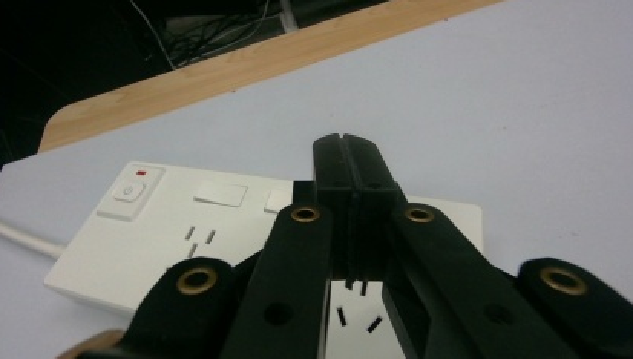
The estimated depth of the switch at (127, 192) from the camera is 0.20 metres.
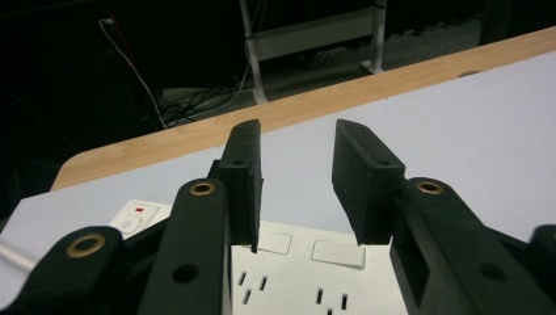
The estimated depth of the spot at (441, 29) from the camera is 2.44 metres.
